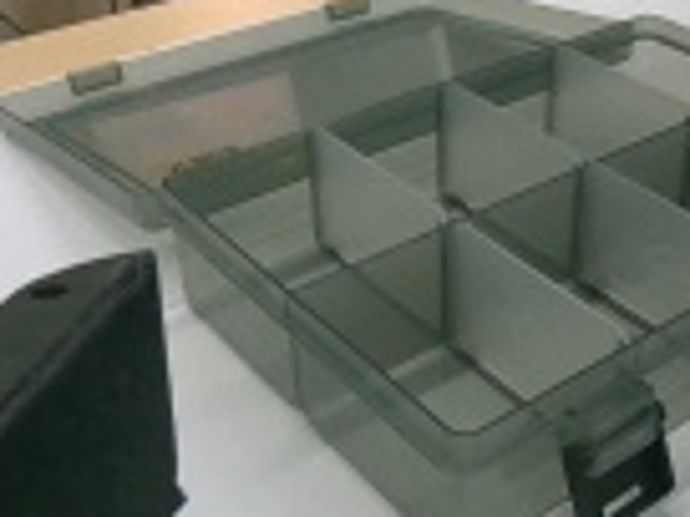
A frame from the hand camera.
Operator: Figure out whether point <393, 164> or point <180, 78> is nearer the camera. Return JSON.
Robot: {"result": "point <393, 164>"}
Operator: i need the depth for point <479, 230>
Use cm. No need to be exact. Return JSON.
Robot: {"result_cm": 27}
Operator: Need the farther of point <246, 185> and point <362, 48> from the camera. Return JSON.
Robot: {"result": "point <362, 48>"}
